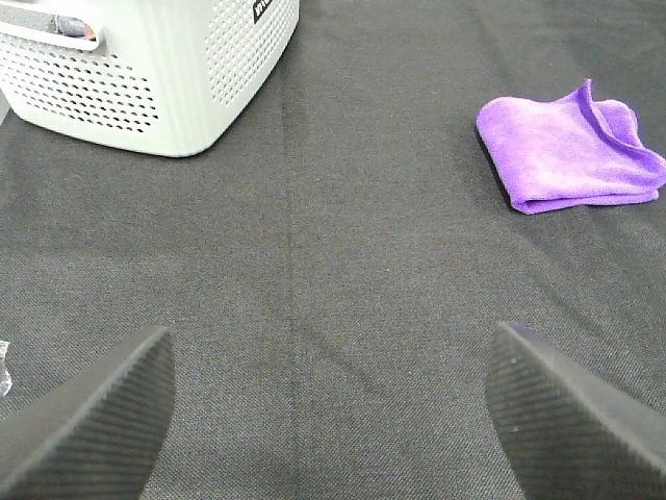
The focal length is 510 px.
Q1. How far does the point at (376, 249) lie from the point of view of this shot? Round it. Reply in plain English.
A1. Looks like 18 inches.

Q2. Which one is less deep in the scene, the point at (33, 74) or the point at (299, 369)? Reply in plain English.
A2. The point at (299, 369) sits closer.

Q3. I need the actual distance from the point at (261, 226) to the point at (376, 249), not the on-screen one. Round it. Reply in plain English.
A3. Straight line: 4 inches.

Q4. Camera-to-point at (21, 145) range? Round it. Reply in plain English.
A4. The camera is 21 inches from the point at (21, 145).

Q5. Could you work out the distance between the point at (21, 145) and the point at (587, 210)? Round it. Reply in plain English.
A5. My estimate is 23 inches.

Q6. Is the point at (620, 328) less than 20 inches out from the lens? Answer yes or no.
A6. yes

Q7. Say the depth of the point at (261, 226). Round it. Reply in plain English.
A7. Somewhere near 19 inches.

